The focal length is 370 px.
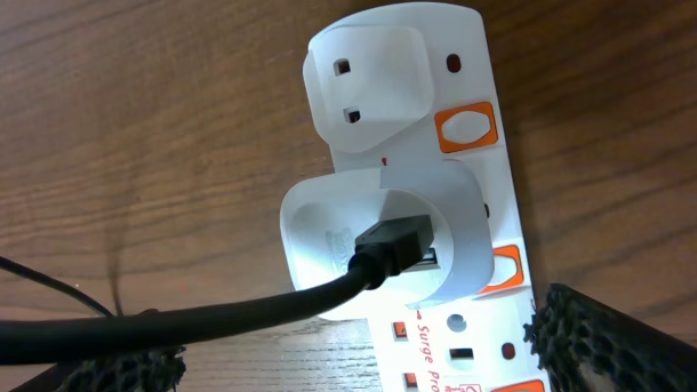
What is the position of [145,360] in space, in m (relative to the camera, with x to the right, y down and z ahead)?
(-0.045, 0.037, 0.081)

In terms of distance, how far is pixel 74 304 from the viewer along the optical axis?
24.0 centimetres

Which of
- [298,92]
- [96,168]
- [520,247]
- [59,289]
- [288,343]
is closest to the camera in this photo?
[520,247]

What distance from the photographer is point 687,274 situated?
0.147 metres

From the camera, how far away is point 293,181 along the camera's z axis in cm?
18.5

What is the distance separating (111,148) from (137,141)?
0.021 metres

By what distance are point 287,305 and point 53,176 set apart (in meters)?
0.248

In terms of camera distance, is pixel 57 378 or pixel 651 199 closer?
pixel 57 378

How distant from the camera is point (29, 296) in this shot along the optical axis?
0.252m

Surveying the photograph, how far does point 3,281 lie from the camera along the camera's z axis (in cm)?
25.7

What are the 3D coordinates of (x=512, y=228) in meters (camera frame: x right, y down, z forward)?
(0.061, 0.012, 0.140)

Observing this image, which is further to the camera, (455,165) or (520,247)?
(520,247)

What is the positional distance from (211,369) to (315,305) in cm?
18.9

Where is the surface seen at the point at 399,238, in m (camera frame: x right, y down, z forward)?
(0.011, 0.010, 0.084)

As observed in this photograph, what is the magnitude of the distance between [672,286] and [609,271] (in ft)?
0.072

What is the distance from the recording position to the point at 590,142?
14.9 cm

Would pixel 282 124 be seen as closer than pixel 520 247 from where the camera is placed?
No

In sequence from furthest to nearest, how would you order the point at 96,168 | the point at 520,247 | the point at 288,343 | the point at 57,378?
the point at 96,168 → the point at 288,343 → the point at 520,247 → the point at 57,378

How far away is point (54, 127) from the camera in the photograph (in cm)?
22.4

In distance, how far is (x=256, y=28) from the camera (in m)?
0.179

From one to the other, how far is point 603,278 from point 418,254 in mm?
112

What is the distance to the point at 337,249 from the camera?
0.396ft

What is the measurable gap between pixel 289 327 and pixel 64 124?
0.185m
